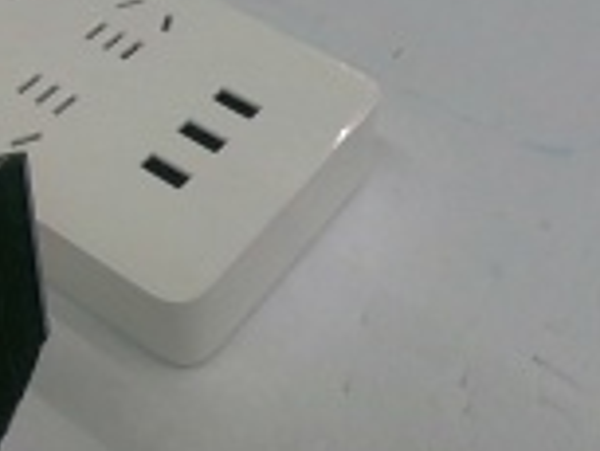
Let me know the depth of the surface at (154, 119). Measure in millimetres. 213
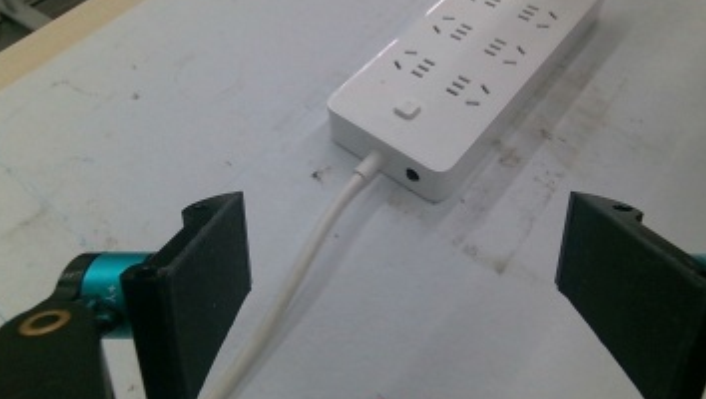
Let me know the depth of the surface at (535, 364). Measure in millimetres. 199
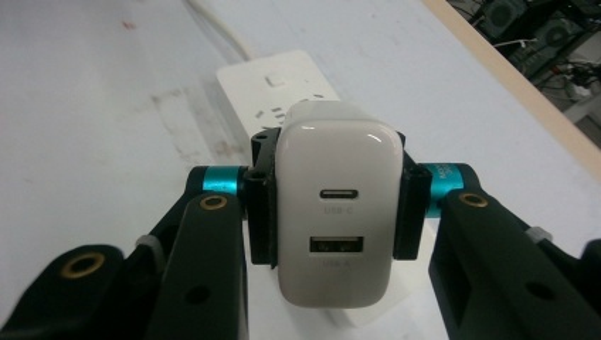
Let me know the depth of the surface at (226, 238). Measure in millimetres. 64
